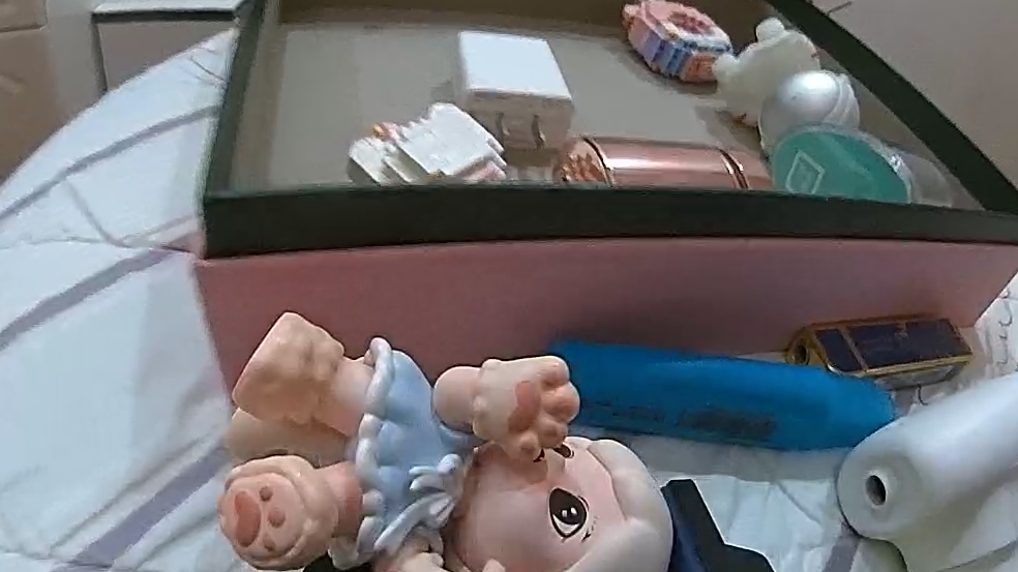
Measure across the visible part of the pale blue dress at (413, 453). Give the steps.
Real span ≈ 2.5 cm
Edge pixels: (398, 553), (426, 377)
Apparent span = sqrt((426 - 398)^2 + (553 - 377)^2) = 178 px
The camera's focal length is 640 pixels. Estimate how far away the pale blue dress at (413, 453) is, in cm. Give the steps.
Distance = focal length * real span / apparent span = 640 * 2.5 / 178 = 9.0 cm
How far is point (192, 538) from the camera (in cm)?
11.3
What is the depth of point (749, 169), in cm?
16.2
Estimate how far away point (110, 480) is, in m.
0.115
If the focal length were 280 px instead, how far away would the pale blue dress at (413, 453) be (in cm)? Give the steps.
Distance = focal length * real span / apparent span = 280 * 2.5 / 178 = 3.9 cm
